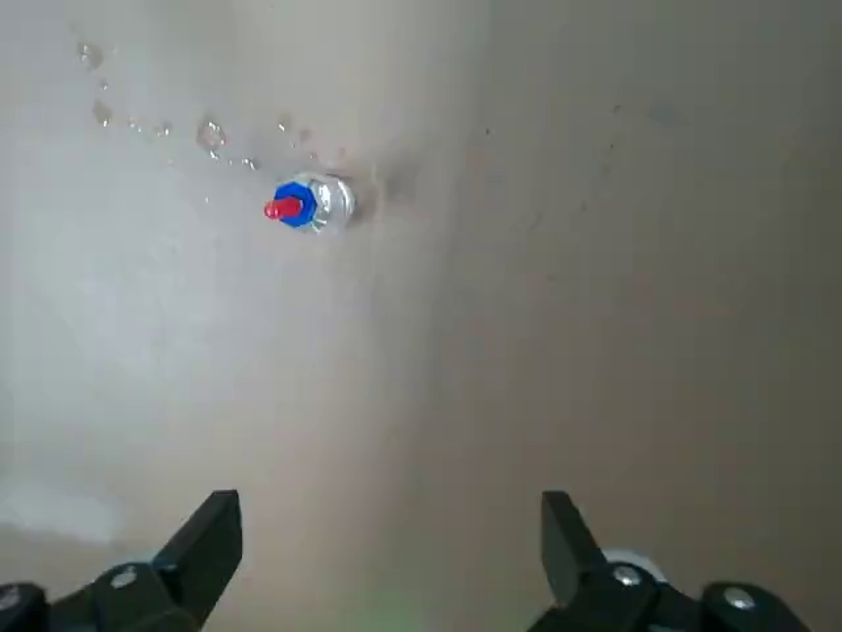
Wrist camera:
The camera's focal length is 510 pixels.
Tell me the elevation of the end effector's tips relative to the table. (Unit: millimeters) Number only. 377
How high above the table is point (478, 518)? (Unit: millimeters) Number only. 0
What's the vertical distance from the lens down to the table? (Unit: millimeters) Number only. 516
